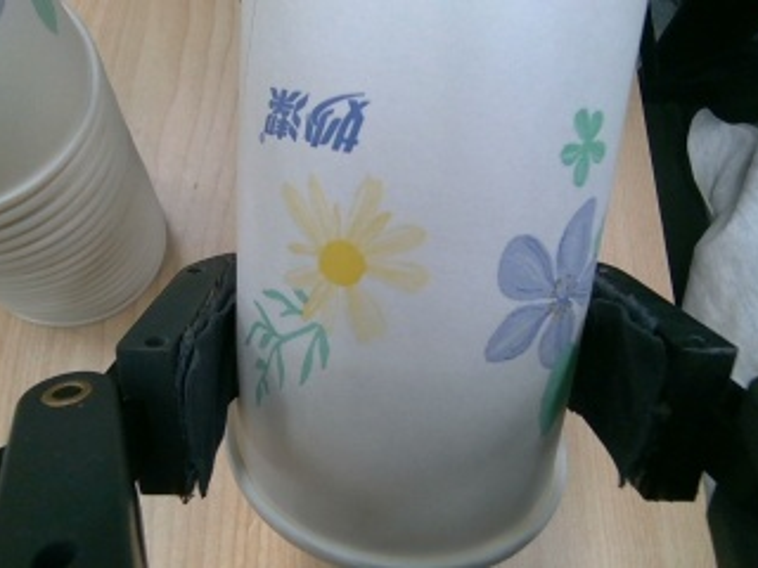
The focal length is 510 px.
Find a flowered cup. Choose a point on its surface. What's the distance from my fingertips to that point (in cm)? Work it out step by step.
Where the fingertips would meet: pixel (390, 313), depth ≈ 11.2 cm
Flowered cup: pixel (437, 112), depth ≈ 5.7 cm
Ahead = object depth − fingertip depth = 5.7 − 11.2 = -5.5 cm
Right of the fingertips ≈ 0.0 cm
Down from the fingertips ≈ -2.6 cm
Straight-line distance = √(ahead² + right² + down²) = √((-5.5)² + 0.0² + (-2.6)²) = 6.1 cm
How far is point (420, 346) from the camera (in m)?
0.068
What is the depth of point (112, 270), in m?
0.175
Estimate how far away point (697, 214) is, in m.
0.280
